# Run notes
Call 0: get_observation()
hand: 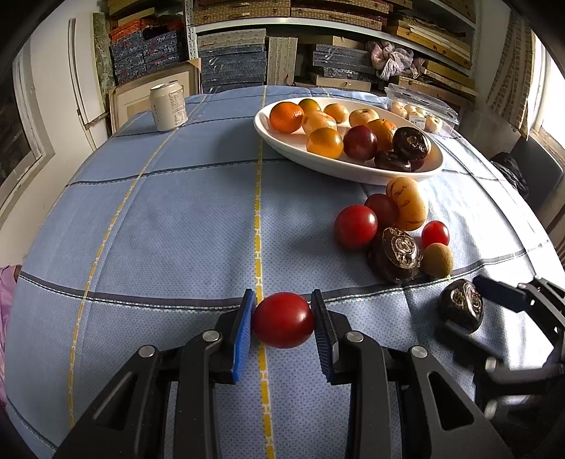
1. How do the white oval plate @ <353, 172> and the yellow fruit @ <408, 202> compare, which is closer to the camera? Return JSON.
{"value": "yellow fruit"}
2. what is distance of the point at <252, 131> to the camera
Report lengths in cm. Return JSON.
{"value_cm": 29}
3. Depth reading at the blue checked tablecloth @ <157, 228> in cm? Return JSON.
{"value_cm": 17}
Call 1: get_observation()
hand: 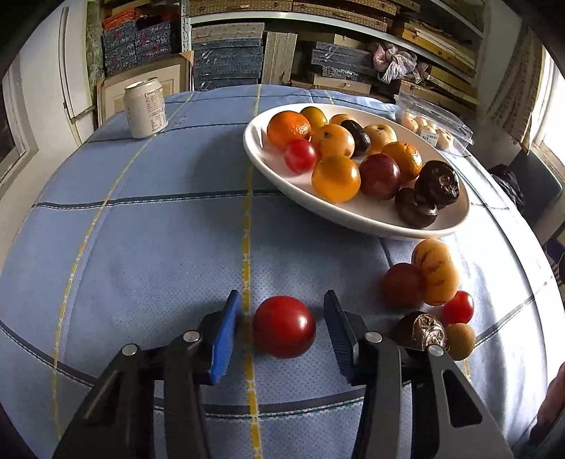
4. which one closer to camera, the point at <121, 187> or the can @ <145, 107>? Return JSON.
{"value": "point at <121, 187>"}
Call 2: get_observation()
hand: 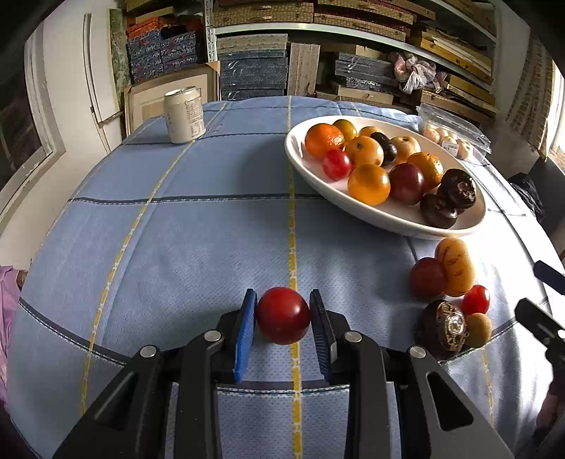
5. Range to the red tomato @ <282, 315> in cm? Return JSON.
{"value_cm": 11}
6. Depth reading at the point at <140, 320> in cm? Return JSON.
{"value_cm": 13}
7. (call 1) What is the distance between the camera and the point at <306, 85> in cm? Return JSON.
{"value_cm": 101}
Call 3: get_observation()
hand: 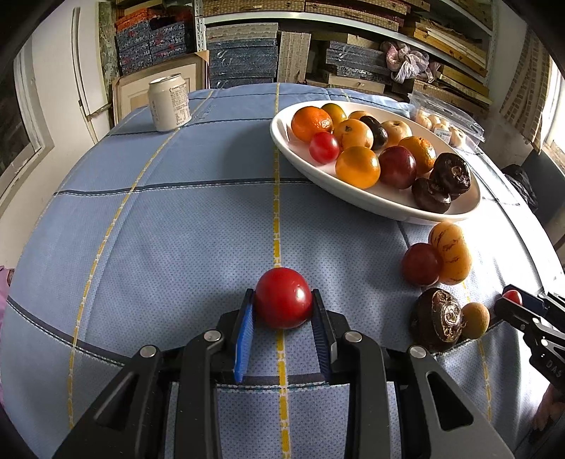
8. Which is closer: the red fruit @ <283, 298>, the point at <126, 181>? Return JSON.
{"value": "red fruit @ <283, 298>"}
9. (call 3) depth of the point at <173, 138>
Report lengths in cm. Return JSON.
{"value_cm": 26}
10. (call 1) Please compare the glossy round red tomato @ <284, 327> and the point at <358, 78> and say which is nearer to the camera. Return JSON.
{"value": "glossy round red tomato @ <284, 327>"}
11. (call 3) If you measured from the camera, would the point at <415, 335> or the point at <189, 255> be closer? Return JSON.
{"value": "point at <415, 335>"}
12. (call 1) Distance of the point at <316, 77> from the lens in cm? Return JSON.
{"value_cm": 95}
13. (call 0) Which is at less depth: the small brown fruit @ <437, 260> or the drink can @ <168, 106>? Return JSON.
{"value": "small brown fruit"}
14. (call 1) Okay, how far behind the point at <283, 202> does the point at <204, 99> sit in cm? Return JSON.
{"value_cm": 19}
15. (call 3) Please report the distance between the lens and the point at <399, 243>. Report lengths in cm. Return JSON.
{"value_cm": 16}
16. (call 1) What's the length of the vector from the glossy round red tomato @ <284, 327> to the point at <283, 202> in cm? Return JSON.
{"value_cm": 11}
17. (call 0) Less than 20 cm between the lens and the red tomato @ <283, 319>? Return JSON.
{"value": true}
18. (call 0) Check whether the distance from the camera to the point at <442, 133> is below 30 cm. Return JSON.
{"value": false}
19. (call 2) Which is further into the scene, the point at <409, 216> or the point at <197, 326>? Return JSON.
{"value": "point at <409, 216>"}
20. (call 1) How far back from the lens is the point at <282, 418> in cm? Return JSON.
{"value_cm": 9}
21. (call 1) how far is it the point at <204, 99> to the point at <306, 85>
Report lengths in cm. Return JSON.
{"value_cm": 91}
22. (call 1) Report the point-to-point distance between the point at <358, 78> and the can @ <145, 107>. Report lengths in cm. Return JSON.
{"value_cm": 122}
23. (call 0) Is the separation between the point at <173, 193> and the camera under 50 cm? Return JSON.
{"value": true}
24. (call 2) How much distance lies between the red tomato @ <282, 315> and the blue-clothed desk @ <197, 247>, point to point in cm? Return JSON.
{"value_cm": 10}
